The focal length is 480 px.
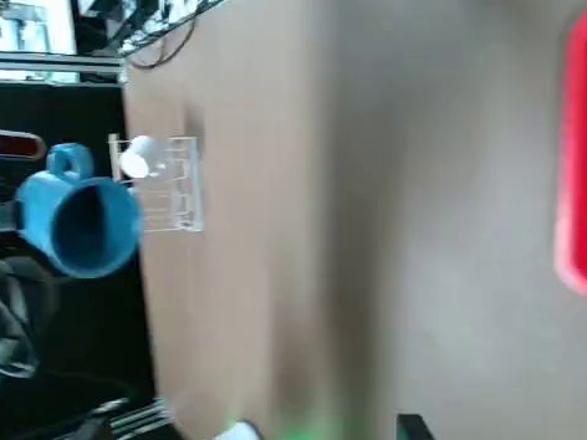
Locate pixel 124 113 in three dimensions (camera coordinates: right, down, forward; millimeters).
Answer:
(-536, -336, 1541)

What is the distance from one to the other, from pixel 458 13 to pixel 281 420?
32.22 inches

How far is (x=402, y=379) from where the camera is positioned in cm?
70.1

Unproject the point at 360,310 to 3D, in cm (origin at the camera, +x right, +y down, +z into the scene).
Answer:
(10.5, 14.3, 75.6)

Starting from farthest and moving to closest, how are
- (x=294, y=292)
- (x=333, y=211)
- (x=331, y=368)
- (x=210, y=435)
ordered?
1. (x=210, y=435)
2. (x=294, y=292)
3. (x=331, y=368)
4. (x=333, y=211)

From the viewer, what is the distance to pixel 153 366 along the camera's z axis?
65.33 inches

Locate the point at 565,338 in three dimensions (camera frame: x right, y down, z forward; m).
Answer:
(0.287, 0.126, 0.503)

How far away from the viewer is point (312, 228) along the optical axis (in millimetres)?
829

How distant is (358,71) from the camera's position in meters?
0.70

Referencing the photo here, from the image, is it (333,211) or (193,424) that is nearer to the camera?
(333,211)

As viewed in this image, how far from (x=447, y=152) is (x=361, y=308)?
11.22 inches

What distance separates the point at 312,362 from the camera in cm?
87.7

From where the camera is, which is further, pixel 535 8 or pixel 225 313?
pixel 225 313

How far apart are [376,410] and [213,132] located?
26.50 inches

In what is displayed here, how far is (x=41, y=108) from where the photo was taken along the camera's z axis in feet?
4.67

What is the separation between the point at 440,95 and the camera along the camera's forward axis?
59.6 cm

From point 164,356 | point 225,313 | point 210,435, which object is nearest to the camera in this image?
point 225,313

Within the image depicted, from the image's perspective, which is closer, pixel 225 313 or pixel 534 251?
pixel 534 251

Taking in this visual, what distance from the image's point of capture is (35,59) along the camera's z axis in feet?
4.64

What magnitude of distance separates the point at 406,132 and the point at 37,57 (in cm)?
123.5

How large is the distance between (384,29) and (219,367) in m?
0.90

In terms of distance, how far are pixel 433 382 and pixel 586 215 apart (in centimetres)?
30.9

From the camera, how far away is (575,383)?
49.9 centimetres
